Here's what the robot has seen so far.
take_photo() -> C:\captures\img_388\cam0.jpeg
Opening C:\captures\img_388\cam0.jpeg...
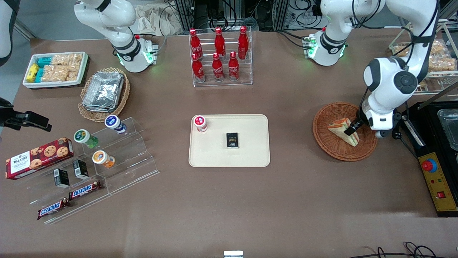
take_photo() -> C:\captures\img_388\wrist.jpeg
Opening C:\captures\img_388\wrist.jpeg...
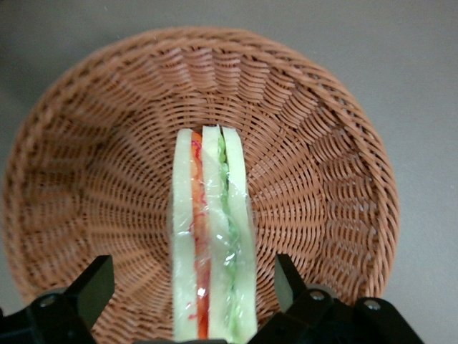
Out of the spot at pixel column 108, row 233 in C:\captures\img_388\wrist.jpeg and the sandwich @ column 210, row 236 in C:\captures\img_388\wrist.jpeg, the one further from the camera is the spot at pixel column 108, row 233 in C:\captures\img_388\wrist.jpeg.
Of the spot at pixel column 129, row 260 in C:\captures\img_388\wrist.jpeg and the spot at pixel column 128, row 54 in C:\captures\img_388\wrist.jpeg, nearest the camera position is the spot at pixel column 128, row 54 in C:\captures\img_388\wrist.jpeg.
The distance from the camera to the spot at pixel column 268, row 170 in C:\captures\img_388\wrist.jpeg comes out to 25 centimeters.
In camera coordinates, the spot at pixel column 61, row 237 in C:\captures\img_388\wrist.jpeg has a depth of 23 centimeters.
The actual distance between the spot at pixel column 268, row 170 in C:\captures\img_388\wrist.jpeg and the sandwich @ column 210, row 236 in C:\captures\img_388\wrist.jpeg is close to 9 centimeters.
